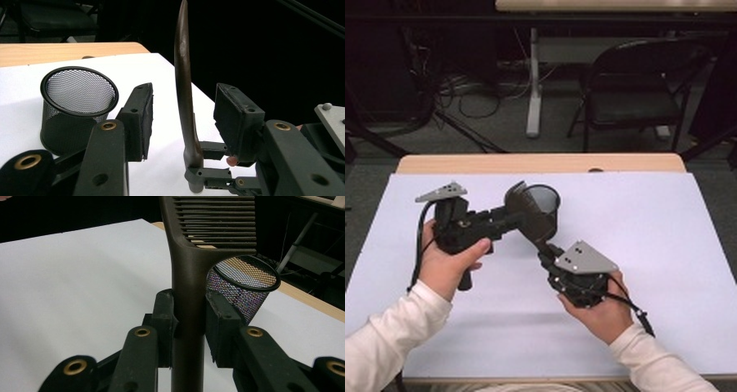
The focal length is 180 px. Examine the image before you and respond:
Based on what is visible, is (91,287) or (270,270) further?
(91,287)

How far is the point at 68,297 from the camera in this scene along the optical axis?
0.274 meters

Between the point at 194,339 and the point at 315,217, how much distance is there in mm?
1559

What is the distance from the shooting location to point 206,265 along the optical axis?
0.294 feet

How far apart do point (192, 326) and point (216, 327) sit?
0.019 metres

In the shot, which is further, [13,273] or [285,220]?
[285,220]

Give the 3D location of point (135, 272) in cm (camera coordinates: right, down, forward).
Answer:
(-7.1, -4.2, 35.0)

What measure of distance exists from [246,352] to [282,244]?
6.184 feet

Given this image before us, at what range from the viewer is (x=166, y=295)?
9.6 centimetres

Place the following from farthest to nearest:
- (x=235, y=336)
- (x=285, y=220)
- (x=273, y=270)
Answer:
(x=285, y=220) > (x=273, y=270) > (x=235, y=336)

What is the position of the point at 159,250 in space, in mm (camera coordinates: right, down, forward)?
(-31, -104, 434)

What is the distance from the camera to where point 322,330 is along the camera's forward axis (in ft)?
1.013

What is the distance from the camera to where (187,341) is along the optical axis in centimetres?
9.3

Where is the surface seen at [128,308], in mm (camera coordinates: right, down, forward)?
(-67, 22, 278)

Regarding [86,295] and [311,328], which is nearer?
[86,295]

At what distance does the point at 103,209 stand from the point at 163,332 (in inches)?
40.26

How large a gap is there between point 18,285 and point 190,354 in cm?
30.8

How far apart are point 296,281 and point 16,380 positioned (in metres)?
2.066

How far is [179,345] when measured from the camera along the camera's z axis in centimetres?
9.4

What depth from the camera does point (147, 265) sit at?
1.232 feet

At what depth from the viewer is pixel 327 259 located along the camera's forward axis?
1.326 meters

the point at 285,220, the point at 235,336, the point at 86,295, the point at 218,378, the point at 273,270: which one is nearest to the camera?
the point at 235,336

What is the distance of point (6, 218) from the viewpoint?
2.091 feet
